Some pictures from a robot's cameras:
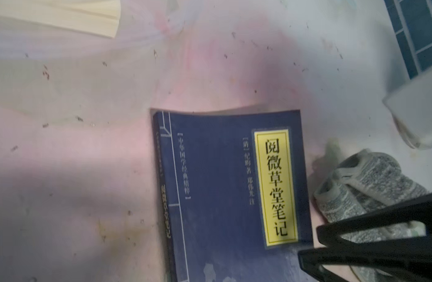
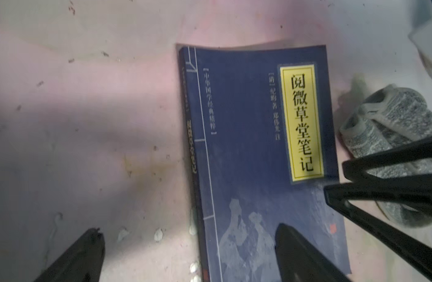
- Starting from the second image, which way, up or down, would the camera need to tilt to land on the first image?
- up
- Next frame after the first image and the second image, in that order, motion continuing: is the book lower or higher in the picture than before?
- higher
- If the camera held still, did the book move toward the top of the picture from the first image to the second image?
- yes
